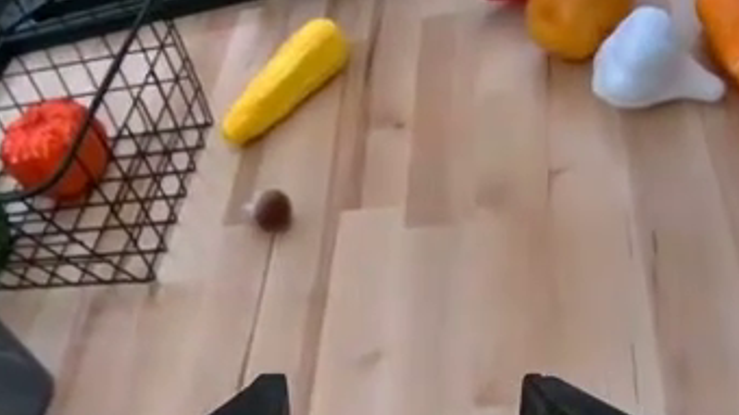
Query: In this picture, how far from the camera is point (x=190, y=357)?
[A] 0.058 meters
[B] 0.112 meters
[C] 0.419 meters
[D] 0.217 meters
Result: [C] 0.419 meters
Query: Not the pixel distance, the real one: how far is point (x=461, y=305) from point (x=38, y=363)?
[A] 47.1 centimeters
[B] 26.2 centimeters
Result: [B] 26.2 centimeters
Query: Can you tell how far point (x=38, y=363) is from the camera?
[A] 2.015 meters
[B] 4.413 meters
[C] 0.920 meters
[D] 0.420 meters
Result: [D] 0.420 meters
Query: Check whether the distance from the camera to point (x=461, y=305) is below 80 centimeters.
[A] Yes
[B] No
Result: [A] Yes
